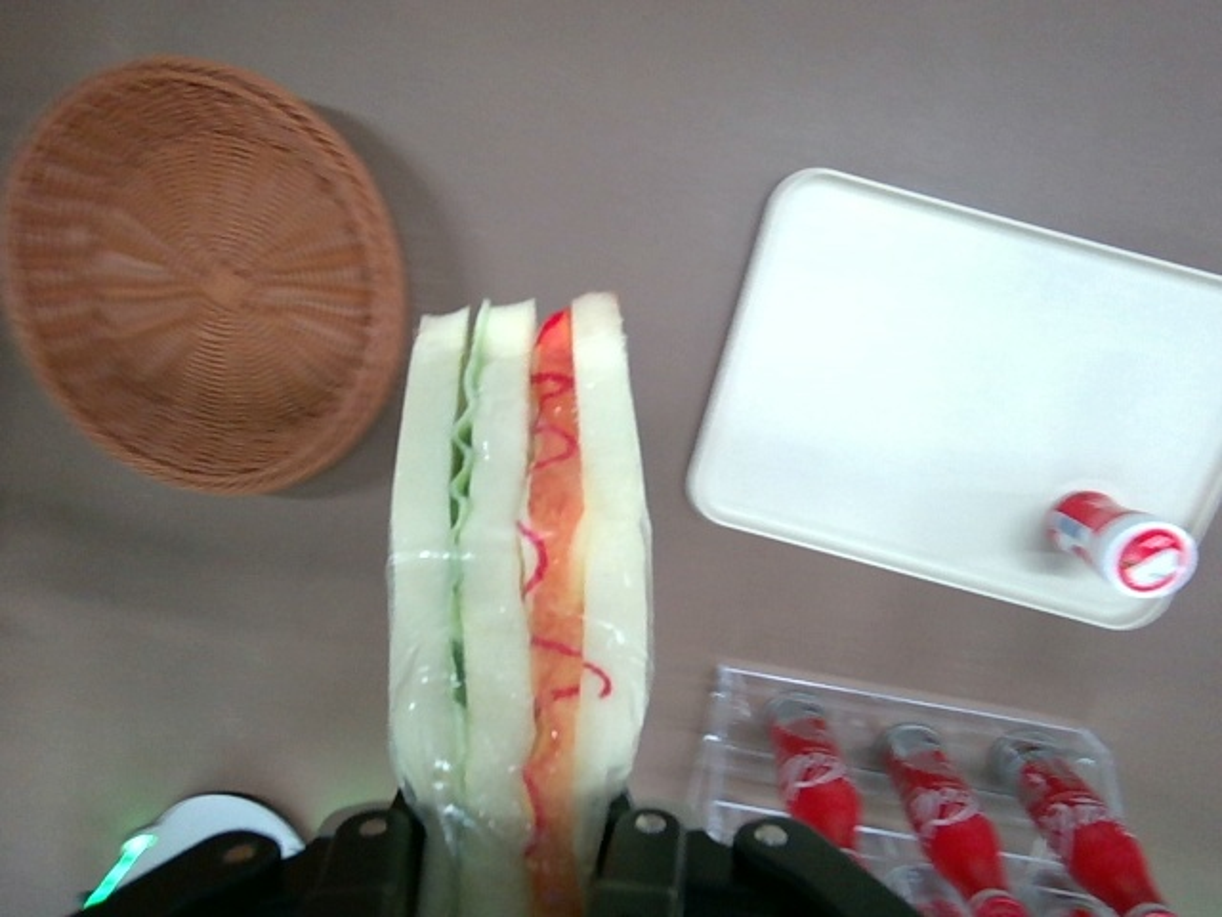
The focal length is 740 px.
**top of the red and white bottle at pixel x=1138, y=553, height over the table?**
0.090 metres

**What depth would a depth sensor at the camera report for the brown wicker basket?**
0.545 metres

